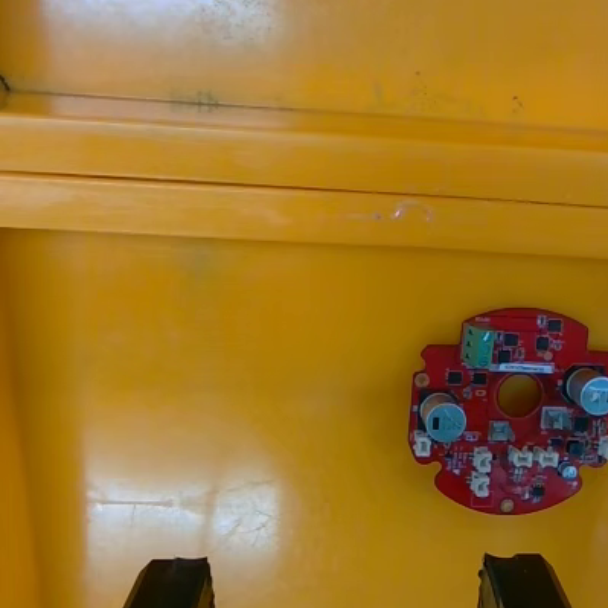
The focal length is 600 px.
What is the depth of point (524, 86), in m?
0.222
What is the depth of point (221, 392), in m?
0.253
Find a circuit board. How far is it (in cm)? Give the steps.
Pixel: (514, 410)
Endpoints: (510, 513), (521, 310)
Apparent size = √((521 - 510)² + (513 - 310)²) = 203 px
Real size ≈ 8.9 cm
Depth = focal length × real size / apparent size = 600 × 8.9 / 203 = 26.3 cm
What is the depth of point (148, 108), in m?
0.214
